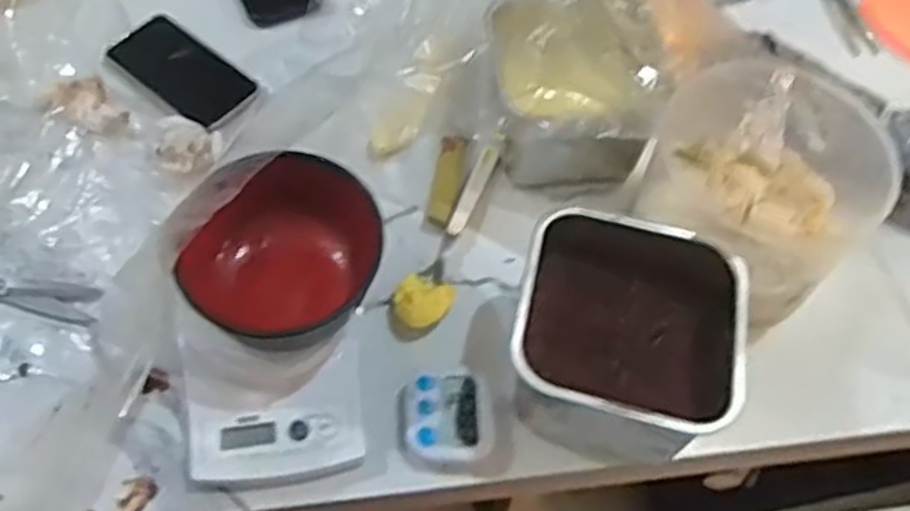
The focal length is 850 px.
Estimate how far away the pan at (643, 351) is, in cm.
58.0
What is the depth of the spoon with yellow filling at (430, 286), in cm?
67.7
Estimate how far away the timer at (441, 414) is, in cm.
59.2
